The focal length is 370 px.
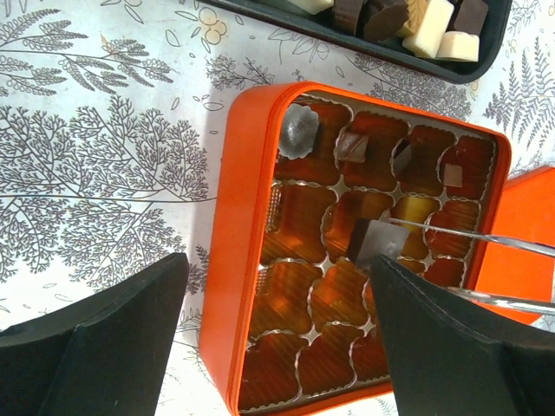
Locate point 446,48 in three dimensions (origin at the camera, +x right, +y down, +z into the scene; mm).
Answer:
(112, -106, 245)

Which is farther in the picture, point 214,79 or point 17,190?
point 214,79

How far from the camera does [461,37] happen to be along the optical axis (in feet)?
0.80

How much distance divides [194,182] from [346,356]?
150mm

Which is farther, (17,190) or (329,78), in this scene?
(329,78)

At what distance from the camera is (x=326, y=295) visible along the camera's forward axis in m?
0.26

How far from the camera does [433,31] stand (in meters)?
0.24

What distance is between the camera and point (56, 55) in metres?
0.17

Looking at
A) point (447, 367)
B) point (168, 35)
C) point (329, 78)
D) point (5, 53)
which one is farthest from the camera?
point (329, 78)

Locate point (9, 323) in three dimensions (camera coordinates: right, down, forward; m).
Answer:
(-0.133, 0.057, 0.185)

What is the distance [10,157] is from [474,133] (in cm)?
25.9

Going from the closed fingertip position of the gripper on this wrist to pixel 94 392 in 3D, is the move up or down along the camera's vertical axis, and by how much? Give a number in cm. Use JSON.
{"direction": "down", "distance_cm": 1.7}

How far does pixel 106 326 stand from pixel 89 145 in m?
0.13

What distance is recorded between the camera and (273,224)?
233 mm

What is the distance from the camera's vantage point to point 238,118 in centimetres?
19.7

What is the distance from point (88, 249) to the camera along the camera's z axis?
0.19m

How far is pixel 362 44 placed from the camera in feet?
0.69

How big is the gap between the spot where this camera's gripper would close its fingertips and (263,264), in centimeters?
4.0

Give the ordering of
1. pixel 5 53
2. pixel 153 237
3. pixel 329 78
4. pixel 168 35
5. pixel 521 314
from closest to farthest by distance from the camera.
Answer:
pixel 5 53 < pixel 168 35 < pixel 153 237 < pixel 329 78 < pixel 521 314

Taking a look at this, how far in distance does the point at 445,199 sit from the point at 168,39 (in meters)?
0.19

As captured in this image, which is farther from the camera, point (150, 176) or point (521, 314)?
point (521, 314)

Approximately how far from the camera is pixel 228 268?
19.9cm

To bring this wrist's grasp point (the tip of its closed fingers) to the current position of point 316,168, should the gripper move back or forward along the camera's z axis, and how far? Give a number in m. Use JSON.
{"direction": "forward", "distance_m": 0.062}

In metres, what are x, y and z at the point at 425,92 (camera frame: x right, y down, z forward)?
(0.110, -0.086, 0.276)

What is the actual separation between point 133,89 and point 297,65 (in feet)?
0.31

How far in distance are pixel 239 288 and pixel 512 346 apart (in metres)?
0.14

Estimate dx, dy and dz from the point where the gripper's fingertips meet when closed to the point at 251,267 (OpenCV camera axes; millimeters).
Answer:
(-13, 8, 29)
